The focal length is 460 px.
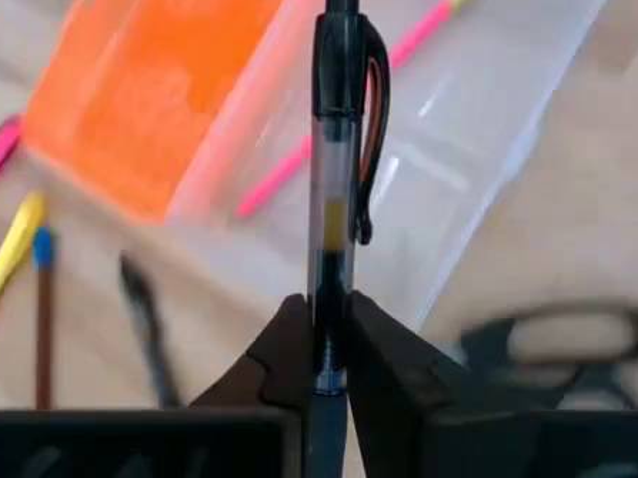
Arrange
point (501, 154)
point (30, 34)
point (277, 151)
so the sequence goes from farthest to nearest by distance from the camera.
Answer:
1. point (30, 34)
2. point (277, 151)
3. point (501, 154)

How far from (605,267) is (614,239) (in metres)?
0.013

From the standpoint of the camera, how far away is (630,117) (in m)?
0.213

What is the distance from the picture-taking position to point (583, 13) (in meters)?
0.223

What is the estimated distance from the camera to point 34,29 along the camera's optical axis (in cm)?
31.9

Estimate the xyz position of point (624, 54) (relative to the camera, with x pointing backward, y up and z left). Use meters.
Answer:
(-0.216, 0.083, -0.137)

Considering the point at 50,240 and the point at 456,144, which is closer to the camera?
the point at 456,144

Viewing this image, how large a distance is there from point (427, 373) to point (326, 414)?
0.029 metres

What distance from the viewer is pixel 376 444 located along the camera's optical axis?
0.077 metres

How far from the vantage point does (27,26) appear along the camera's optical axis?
321 millimetres

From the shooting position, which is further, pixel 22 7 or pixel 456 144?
pixel 22 7

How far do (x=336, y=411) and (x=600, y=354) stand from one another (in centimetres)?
15.9

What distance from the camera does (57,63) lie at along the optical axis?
10.82 inches

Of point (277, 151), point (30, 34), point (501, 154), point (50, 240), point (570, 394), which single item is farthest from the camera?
point (30, 34)

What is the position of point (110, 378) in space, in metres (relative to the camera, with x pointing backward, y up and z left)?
(-0.263, -0.083, 0.124)

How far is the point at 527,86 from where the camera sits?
22.5cm

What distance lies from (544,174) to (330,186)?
0.167m

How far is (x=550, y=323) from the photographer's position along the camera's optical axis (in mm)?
208

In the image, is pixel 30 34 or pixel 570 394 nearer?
pixel 570 394

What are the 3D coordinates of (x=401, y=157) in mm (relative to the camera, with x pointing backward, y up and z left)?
(-236, 41, -41)

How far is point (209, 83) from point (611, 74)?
205 mm

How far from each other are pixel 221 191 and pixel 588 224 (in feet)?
0.593

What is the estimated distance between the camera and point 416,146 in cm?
23.5
